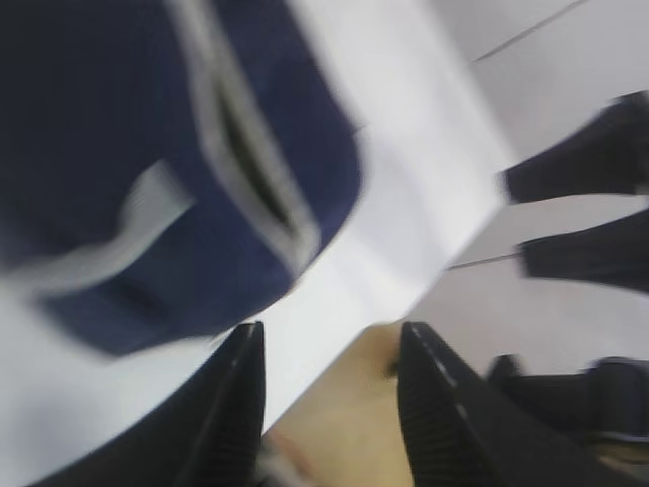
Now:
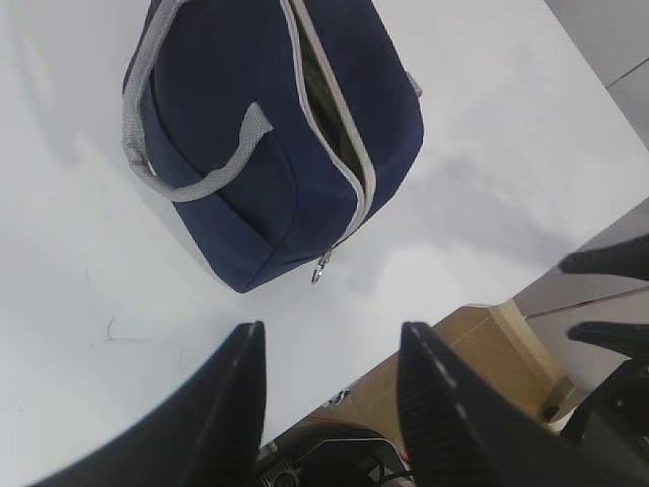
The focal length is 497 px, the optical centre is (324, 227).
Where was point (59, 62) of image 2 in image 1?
out of view
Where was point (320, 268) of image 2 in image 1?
hidden
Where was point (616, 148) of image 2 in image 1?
[488, 145]
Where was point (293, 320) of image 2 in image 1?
[179, 382]
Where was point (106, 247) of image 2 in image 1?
out of view
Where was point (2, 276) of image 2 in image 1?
out of view
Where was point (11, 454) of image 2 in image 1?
out of view
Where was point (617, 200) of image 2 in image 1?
[489, 199]
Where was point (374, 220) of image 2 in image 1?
hidden
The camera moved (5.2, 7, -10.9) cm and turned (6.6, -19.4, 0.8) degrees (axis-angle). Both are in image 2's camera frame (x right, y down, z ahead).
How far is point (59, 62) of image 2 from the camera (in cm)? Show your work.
In image 1: out of view, so can't triangulate
Depth: about 48.4 cm
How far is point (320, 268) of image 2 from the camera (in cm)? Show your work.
In image 1: hidden, so can't triangulate
Depth: about 50.6 cm
